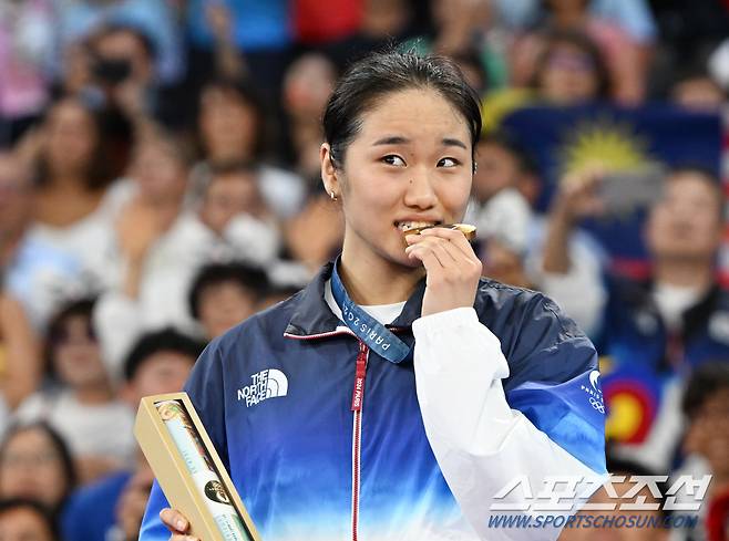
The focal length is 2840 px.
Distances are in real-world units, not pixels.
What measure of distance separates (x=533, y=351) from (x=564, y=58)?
29.0 ft

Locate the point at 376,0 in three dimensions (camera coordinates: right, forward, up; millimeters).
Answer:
(66, 15992, 1524)

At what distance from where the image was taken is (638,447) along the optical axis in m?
11.5

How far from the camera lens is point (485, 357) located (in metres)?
5.12

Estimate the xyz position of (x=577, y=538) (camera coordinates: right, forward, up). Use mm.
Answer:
(712, 9477, -896)

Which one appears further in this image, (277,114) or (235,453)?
(277,114)

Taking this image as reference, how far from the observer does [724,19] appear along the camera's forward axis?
1573 cm

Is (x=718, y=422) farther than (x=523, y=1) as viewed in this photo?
No

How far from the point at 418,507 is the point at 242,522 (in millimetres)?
369

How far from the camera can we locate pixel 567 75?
1417 centimetres

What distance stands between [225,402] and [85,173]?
31.4 feet

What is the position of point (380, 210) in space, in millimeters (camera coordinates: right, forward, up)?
(32, 5590, 118)

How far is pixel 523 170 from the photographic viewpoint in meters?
13.0

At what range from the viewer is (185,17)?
55.1 ft

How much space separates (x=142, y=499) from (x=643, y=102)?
14.1 feet

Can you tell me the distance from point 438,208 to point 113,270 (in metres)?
9.14

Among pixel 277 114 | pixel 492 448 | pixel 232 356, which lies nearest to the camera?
pixel 492 448

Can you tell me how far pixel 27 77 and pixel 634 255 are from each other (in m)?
4.85

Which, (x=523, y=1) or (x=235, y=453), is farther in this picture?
(x=523, y=1)

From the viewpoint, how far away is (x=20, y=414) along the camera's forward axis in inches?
517

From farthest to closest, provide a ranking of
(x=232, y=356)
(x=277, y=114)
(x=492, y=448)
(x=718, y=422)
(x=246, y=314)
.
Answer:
(x=277, y=114) > (x=246, y=314) > (x=718, y=422) > (x=232, y=356) > (x=492, y=448)

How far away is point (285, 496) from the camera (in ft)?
18.1

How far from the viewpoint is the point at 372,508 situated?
212 inches
